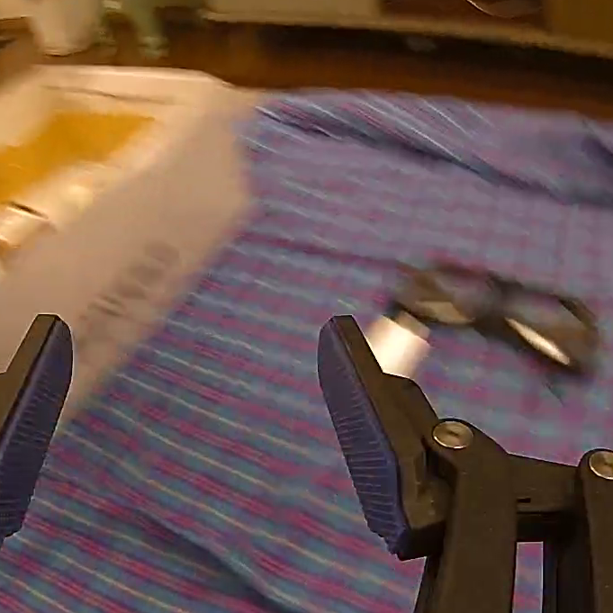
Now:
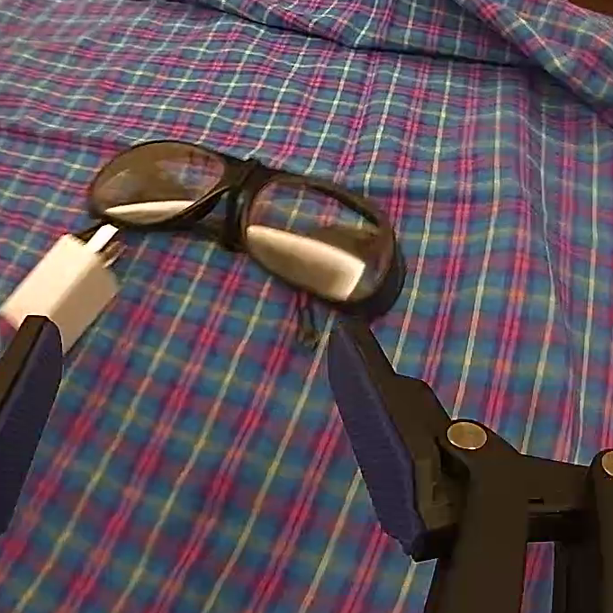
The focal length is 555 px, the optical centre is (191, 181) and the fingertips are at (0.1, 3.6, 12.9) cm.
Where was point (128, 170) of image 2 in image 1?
[416, 281]
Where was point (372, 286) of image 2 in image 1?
[582, 359]
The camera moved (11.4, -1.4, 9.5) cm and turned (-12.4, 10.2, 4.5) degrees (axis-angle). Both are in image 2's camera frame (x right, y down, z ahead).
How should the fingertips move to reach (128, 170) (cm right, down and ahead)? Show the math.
Same point in image 1: (416, 281)
Lens distortion: too large to triangulate
Depth by eye: about 25.8 cm
Right of the camera = (x - centre x) * depth / focal length = (128 - 191) * 25.8 / 555 = -2.9 cm
Down from the camera = (y - centre y) * depth / focal length = (170 - 181) * 25.8 / 555 = -0.5 cm
From the fingertips = (right, down, depth) - fingertips = (-2.9, -0.5, 25.8) - (0.1, 3.6, 12.9) = (-3.0, -4.1, 12.9) cm
Between the fingers? no
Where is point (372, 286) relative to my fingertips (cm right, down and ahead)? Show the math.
Same point in image 1: (582, 359)
Lens distortion: too large to triangulate
Depth by eye: about 19.4 cm
Right of the camera: about 6.7 cm
Down from the camera: about 3.9 cm
From the fingertips = (right, down, depth) - fingertips = (6.7, 3.9, 19.4) - (0.1, 3.6, 12.9) = (6.6, 0.3, 6.5) cm
Between the fingers? no
